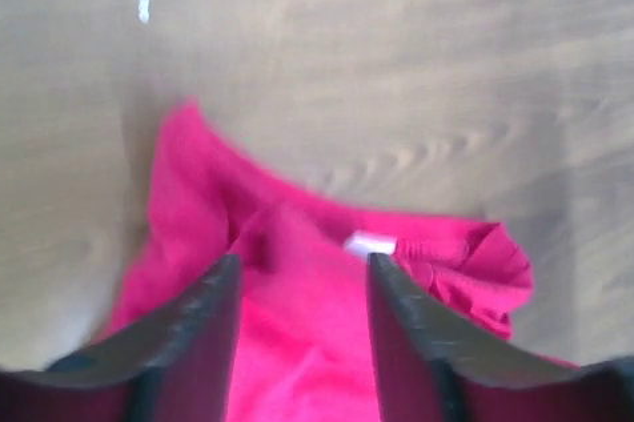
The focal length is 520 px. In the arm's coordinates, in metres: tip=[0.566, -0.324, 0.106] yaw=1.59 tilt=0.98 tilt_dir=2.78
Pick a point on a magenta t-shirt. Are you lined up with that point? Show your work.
Magenta t-shirt: at (176, 200)
Where the gripper would land if lowered vertically: (216, 248)
Offset right in the image ≈ -0.016 m
Offset up in the image ≈ 0.020 m
Image right, in the arm's axes = (cos(yaw), sin(yaw)) = (cos(1.59), sin(1.59)) = (-0.019, 1.000)
Image up, in the arm's axes = (-sin(yaw), cos(yaw)) = (-1.000, -0.019)
Move = offset right × image right + offset up × image up = -0.016 × (-0.019, 1.000) + 0.020 × (-1.000, -0.019) = (-0.020, -0.016) m
New position = tip + move = (0.566, -0.324) + (-0.020, -0.016) = (0.546, -0.340) m
Distance to move = √((-0.020)² + (-0.016)²) = 0.026 m
Lined up (within 0.02 m)? 0.026 ≥ 0.02, so no
